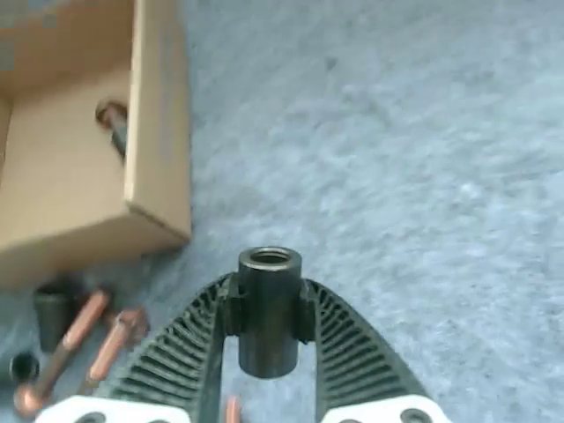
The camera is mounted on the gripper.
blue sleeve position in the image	not in this picture
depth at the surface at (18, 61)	275 mm
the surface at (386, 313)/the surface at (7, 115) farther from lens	the surface at (7, 115)
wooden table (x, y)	not in this picture
